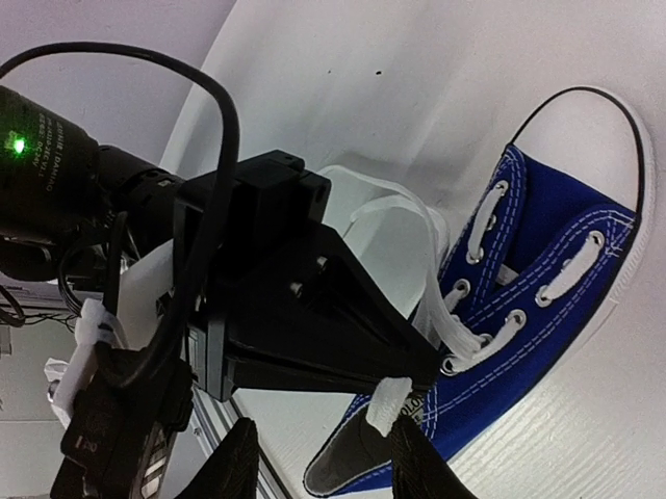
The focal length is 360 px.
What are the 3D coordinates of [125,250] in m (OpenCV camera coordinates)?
(-0.085, 0.000, 0.137)

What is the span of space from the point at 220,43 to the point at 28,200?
512 millimetres

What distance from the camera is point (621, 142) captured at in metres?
0.114

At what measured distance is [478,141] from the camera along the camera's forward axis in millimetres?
204

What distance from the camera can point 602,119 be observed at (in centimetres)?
11.9

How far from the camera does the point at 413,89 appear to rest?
240 mm

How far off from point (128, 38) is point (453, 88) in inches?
20.37

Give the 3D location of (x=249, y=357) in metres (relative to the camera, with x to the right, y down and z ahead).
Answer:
(-0.028, 0.039, 0.126)

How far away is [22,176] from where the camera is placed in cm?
9.3

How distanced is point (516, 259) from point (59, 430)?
2.001m

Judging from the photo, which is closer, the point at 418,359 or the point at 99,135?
the point at 418,359

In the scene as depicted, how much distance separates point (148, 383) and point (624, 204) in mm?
185

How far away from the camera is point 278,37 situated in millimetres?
376

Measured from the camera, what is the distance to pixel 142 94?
51.6cm

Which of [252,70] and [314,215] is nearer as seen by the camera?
[314,215]

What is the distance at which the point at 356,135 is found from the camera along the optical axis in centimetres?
27.5

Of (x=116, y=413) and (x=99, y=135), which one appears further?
(x=99, y=135)
